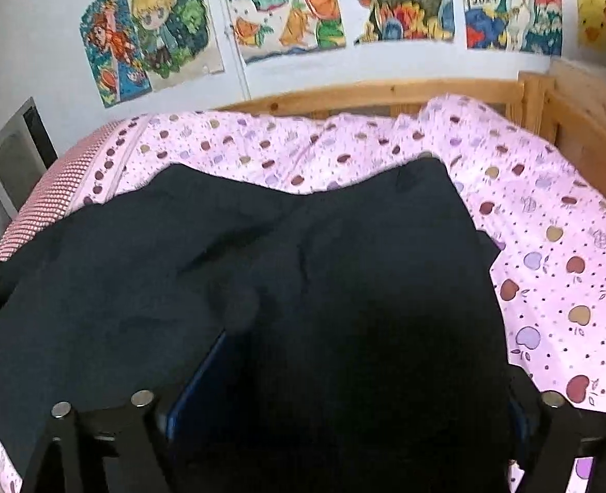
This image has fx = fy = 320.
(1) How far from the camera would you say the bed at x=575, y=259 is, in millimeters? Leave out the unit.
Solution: 186
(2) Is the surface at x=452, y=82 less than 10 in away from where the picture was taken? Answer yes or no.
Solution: no
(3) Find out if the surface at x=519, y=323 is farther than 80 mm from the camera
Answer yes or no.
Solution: yes
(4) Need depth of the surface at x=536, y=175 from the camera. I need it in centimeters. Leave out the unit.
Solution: 28.1
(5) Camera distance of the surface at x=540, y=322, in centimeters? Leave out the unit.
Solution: 17.0
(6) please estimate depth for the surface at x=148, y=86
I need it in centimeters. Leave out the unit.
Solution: 77.1
